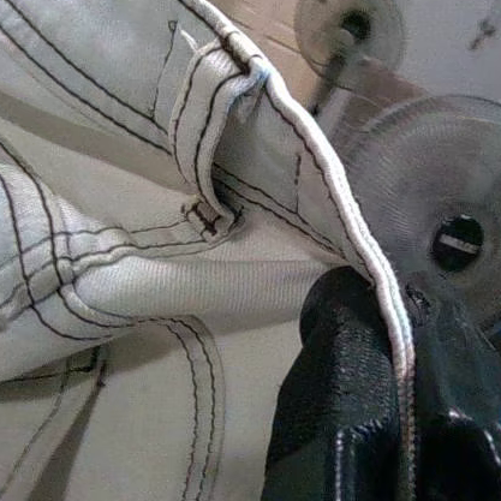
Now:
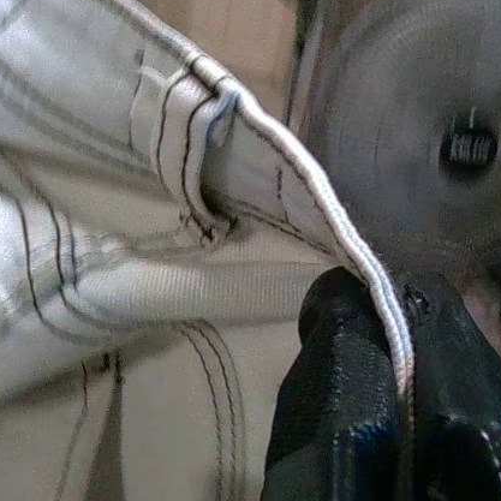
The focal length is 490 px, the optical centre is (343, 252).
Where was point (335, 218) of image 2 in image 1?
moved
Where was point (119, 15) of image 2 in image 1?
moved
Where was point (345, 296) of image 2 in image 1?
on the gripper
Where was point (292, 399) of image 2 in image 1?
on the gripper
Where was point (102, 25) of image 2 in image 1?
moved
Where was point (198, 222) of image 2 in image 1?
on the gripper
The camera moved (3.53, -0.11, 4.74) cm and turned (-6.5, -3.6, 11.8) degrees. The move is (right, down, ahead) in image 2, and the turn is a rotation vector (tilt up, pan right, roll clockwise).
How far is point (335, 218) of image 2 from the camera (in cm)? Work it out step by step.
Same point in image 1: it moved, so can't triangulate
Depth ≈ 7.6 cm
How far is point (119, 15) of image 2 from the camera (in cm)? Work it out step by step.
Same point in image 1: it moved, so can't triangulate
Depth ≈ 8.8 cm
